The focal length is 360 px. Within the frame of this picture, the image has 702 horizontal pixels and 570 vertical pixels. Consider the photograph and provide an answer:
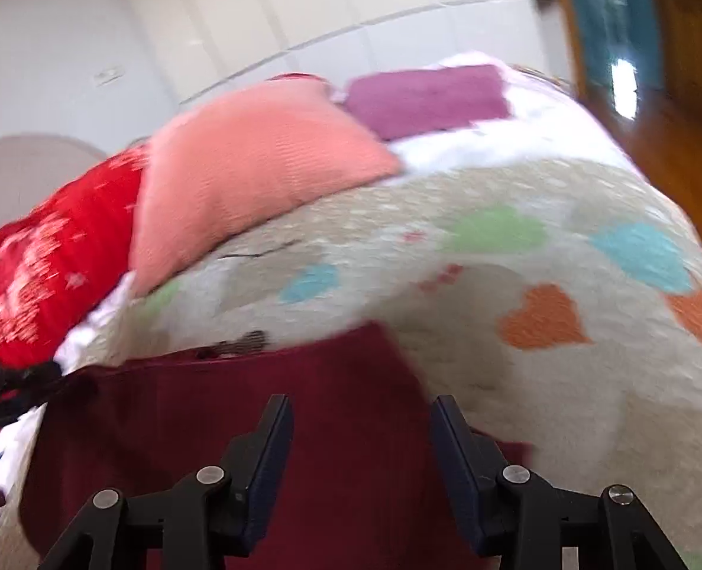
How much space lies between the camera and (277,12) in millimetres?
1493

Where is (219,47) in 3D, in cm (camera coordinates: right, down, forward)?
(-73.7, -135.6, 165.3)

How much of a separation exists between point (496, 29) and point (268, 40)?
3.871 ft

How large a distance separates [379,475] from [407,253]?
19.7 cm

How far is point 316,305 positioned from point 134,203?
495 millimetres

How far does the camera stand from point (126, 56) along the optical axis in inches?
60.10

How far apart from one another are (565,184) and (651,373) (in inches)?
8.78

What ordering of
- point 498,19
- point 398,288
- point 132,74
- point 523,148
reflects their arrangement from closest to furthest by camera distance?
point 398,288 < point 523,148 < point 498,19 < point 132,74

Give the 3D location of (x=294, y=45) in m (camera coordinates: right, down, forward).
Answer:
(-0.296, -1.272, 1.614)

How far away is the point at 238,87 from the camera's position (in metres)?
1.81

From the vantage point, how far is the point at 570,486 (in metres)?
0.14

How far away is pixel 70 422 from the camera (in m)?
0.27

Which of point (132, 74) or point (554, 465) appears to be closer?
point (554, 465)

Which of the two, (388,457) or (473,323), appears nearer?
(388,457)

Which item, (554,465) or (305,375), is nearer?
(554,465)

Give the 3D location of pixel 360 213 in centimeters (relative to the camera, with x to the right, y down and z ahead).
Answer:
(1.1, -8.2, 41.0)

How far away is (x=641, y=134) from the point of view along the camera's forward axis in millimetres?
1455

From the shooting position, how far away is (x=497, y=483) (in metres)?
0.07

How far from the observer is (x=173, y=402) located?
0.837ft

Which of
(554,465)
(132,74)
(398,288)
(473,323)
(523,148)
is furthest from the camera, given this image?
(132,74)

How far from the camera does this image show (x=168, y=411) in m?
0.25

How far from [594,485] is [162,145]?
2.156 feet

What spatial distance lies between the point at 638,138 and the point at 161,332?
2.28 m
